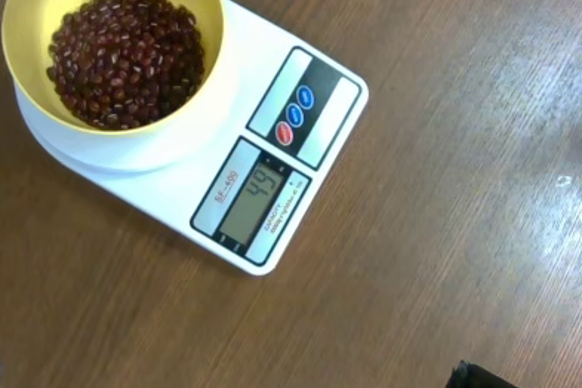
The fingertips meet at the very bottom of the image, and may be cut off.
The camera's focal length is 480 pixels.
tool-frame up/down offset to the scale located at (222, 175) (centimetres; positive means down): 4.1
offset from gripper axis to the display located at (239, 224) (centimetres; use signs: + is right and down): (0.7, 6.9)
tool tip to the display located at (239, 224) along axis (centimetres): 20.5
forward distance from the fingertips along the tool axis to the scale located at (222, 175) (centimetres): 21.9
